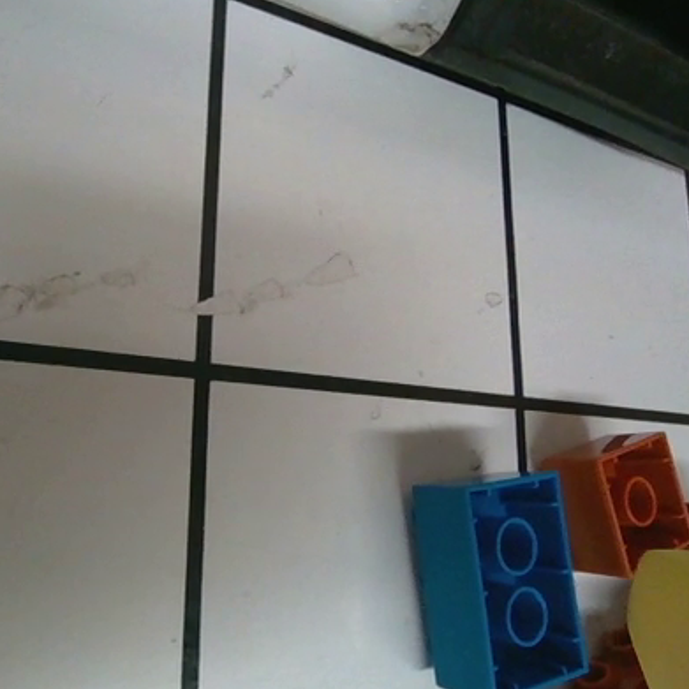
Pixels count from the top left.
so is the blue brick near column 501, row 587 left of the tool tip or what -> no
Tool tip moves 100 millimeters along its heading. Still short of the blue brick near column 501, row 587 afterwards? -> no
